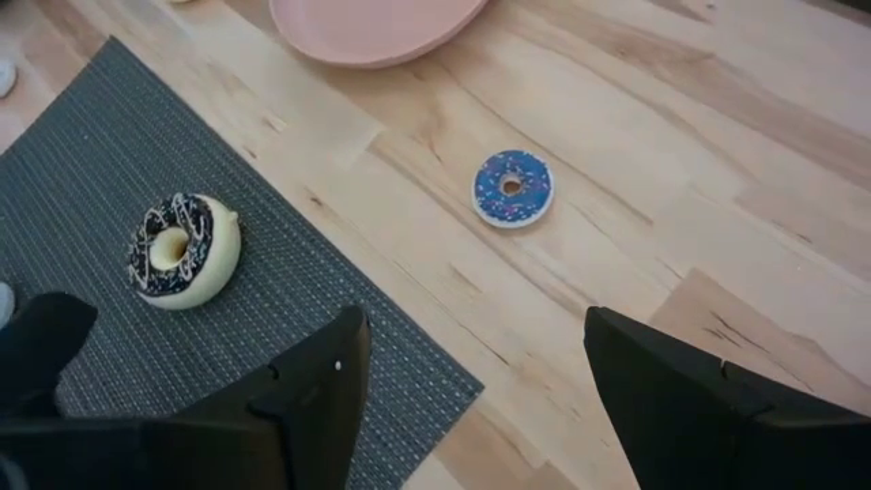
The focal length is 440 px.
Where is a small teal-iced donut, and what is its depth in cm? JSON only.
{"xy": [512, 185], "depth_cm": 26.6}
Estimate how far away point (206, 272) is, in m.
0.288
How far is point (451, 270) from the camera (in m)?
0.274
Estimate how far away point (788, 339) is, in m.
0.220
